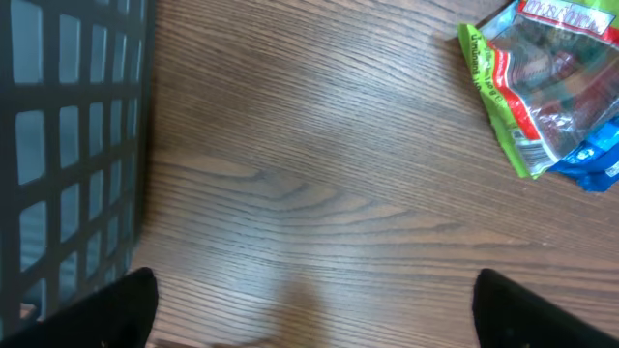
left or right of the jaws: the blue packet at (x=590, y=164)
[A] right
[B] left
A
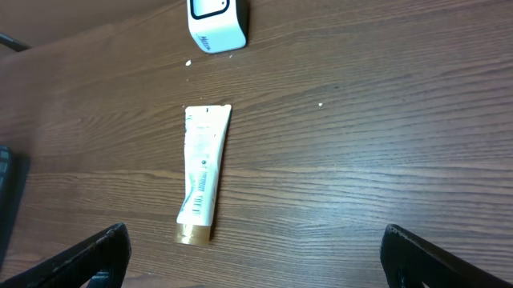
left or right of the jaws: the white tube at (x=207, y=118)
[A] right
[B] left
B
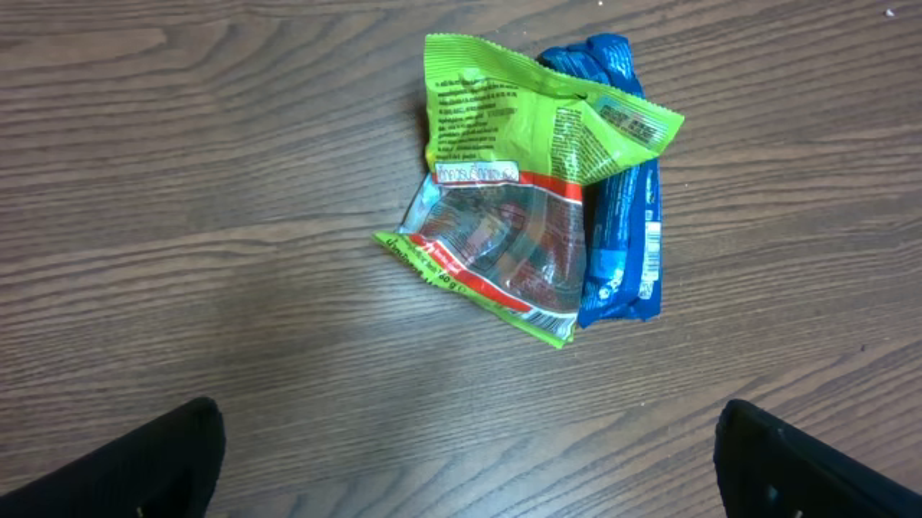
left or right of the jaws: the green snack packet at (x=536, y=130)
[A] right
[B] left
A
